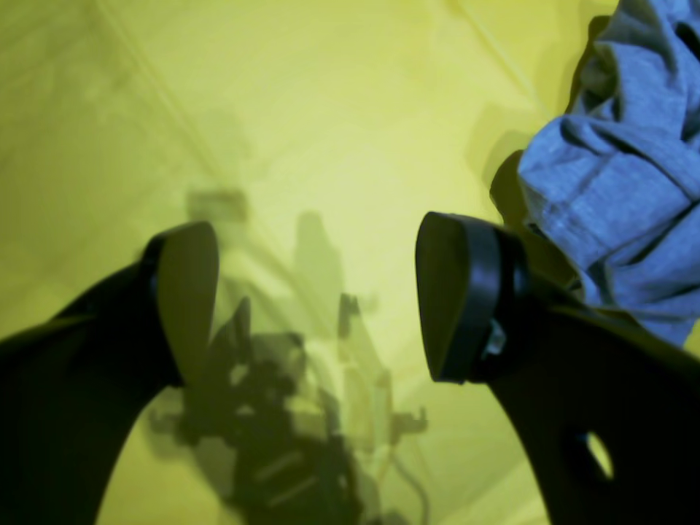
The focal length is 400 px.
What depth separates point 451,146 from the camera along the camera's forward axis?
0.966 ft

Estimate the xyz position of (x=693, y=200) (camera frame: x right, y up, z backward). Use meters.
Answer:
(0.201, 0.036, -0.243)

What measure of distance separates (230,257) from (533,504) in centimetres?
28.5

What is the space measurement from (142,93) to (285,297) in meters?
0.196

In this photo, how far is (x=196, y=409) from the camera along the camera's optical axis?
0.296 m

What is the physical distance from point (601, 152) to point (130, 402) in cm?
28.5

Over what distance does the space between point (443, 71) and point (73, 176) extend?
29.4 centimetres

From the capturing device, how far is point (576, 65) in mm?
300

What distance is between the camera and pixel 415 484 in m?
0.292

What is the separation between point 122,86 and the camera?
0.302 metres

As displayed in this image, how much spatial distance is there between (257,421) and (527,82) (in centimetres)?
31.9

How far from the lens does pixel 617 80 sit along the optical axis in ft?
0.859

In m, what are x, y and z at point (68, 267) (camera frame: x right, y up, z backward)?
(-0.218, -0.004, -0.293)

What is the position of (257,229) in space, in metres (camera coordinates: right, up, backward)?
(-0.071, 0.025, -0.299)

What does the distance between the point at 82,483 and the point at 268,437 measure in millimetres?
249

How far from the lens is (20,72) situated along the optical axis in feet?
0.983

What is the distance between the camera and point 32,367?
54 mm

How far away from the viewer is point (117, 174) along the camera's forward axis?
298mm
